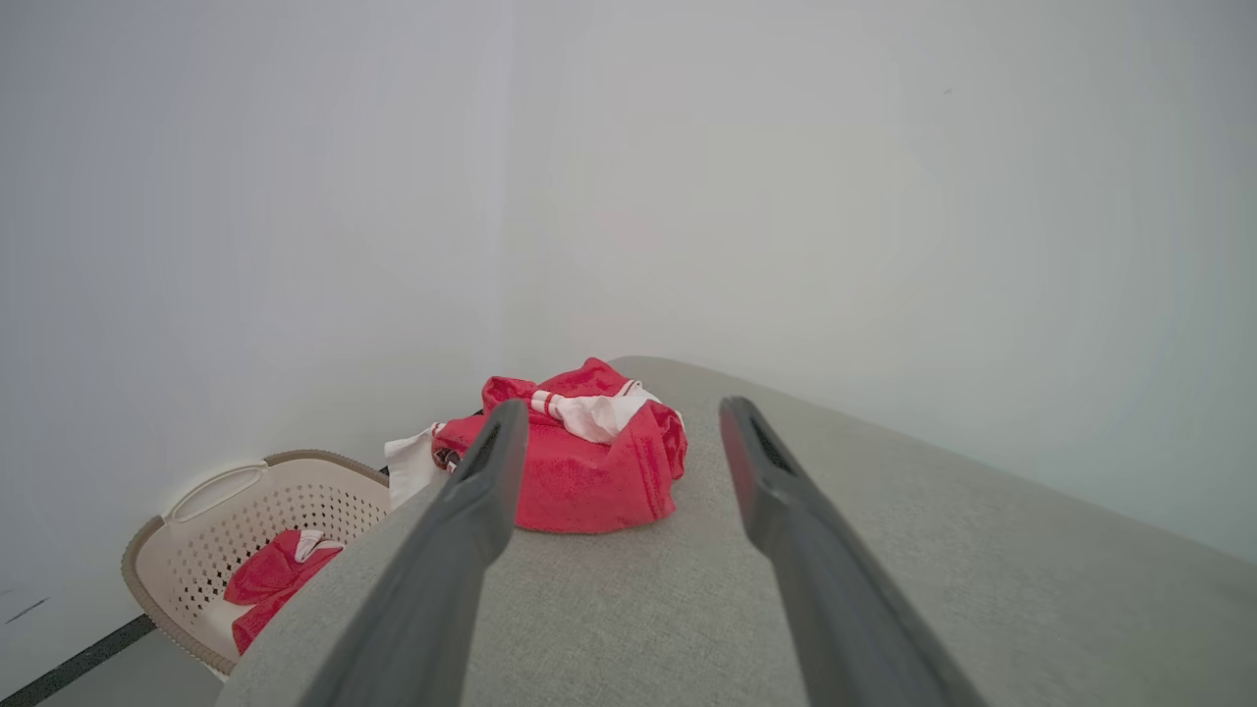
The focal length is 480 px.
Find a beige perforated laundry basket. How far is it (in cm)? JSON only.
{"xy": [245, 520], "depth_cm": 59.7}
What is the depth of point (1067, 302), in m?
0.53
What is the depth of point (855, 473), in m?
0.41
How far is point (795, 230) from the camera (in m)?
0.62
